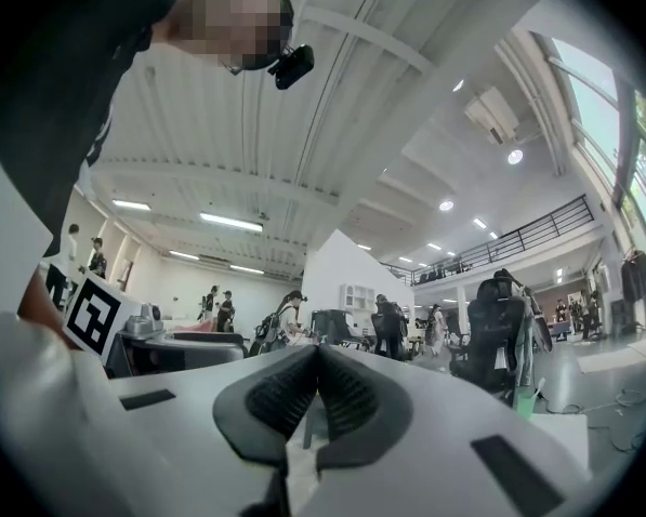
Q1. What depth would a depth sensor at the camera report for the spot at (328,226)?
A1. approximately 2.94 m

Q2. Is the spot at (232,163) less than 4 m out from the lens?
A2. yes

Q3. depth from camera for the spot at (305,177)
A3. approximately 2.25 m

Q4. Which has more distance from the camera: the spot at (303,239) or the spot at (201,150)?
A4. the spot at (303,239)

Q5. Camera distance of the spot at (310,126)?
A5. approximately 1.53 m

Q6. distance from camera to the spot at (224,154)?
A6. approximately 1.85 m

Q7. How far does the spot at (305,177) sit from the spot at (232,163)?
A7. approximately 1.11 m

